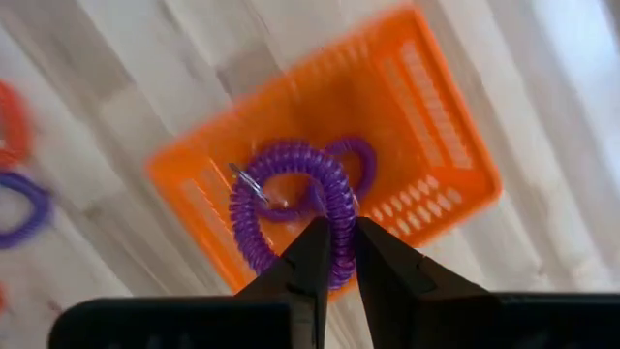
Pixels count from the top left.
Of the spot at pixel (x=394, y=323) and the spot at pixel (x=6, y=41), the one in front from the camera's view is the spot at pixel (x=394, y=323).
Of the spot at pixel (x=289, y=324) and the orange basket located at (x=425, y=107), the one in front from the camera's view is the spot at pixel (x=289, y=324).
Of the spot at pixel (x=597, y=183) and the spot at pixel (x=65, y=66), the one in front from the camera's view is the spot at pixel (x=65, y=66).
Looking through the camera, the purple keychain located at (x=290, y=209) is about 0.211 metres away.
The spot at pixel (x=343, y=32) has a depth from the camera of 0.203 metres.
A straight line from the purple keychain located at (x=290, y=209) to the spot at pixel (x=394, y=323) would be 0.148 metres long.
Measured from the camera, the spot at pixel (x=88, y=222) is 0.207 metres away.
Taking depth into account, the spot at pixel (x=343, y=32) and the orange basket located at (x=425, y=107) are 0.073 metres apart.
